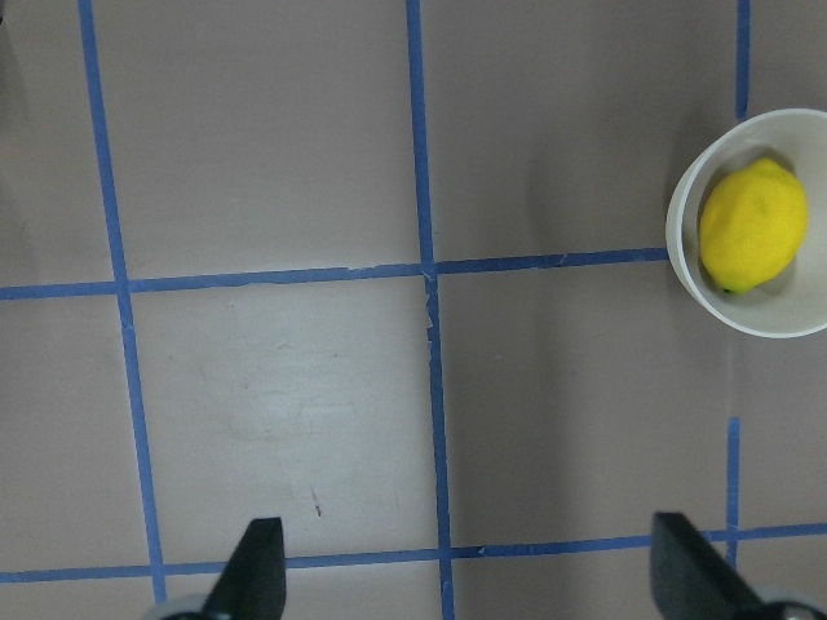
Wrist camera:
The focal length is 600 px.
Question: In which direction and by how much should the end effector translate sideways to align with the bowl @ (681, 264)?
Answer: Right: 163mm.

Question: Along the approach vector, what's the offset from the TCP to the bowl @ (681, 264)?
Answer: About 252mm.

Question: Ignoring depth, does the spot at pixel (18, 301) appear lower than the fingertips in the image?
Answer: No.

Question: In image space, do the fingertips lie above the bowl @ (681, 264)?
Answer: No.

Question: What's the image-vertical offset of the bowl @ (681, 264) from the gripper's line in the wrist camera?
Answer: Up: 62mm.

